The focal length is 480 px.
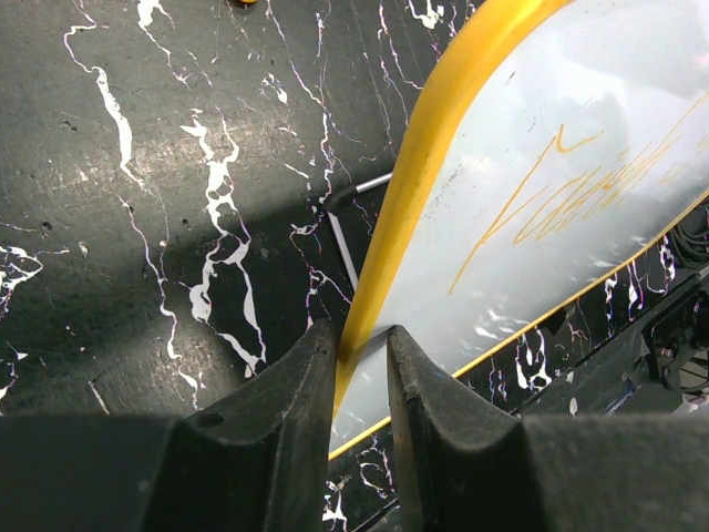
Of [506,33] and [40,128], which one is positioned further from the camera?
[40,128]

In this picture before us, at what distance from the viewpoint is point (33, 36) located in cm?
22.5

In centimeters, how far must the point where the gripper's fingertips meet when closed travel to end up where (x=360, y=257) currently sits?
17.0

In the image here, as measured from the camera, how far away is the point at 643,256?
1.611 feet

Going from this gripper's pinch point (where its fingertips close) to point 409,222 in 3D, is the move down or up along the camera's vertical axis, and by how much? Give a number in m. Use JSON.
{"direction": "up", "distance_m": 0.028}

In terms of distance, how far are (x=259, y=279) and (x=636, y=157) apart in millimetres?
201

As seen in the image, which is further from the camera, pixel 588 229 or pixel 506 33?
pixel 588 229

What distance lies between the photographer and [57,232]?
0.23 metres

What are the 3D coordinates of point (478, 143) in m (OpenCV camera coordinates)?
(0.025, -0.024, 0.095)

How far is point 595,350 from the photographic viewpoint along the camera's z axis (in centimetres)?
45.6

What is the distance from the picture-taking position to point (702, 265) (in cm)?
55.5

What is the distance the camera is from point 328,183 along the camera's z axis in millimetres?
306

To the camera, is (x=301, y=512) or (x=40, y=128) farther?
(x=40, y=128)

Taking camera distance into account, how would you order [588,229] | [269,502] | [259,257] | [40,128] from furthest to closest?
[259,257] > [40,128] > [588,229] > [269,502]

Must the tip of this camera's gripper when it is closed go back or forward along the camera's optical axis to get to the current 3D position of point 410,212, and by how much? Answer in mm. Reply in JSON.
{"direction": "back", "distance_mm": 59}

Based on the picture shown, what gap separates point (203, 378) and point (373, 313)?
6.97 inches

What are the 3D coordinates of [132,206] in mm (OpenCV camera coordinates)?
(-114, -30, 249)

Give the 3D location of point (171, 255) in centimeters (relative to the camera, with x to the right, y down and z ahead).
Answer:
(-9.8, -0.6, 25.9)

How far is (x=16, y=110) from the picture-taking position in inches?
8.77

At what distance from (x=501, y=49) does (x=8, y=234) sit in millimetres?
238

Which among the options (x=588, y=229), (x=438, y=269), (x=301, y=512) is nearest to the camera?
(x=301, y=512)

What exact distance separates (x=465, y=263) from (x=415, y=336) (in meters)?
0.04

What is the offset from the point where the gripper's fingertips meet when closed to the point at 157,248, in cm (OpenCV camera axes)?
(-10.5, -2.8, 10.6)

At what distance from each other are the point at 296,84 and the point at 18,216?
0.539 feet

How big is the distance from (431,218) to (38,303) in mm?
209

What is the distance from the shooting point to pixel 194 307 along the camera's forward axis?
266mm

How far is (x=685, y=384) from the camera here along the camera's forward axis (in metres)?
0.54
